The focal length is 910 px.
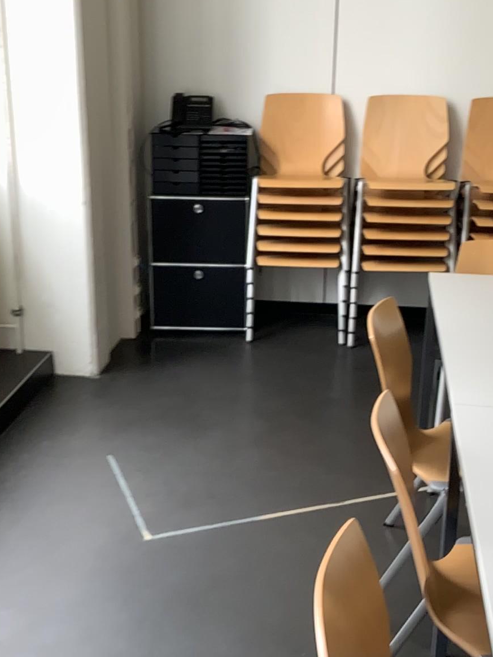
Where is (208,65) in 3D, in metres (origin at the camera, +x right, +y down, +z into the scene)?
(-0.20, -1.39, 4.75)

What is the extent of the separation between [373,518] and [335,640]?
170 cm

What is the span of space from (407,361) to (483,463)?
0.84 meters

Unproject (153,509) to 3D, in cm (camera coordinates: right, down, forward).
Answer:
(-32, 61, 308)

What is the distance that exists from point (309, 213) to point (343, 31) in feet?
3.26

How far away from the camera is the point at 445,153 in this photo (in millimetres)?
4639

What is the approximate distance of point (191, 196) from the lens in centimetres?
459

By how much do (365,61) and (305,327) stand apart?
142cm

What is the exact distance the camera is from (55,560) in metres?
2.78

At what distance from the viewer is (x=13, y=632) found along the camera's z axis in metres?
2.46

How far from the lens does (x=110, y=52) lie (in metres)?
4.33

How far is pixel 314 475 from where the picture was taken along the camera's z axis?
3.31 metres

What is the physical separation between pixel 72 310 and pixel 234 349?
0.89m

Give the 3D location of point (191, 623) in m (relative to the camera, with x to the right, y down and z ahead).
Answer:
(-0.15, 0.81, 2.50)

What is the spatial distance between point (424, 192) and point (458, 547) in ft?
8.65

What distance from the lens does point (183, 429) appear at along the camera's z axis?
12.1ft

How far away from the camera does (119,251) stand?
14.9 feet

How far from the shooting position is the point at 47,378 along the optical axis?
4109 mm
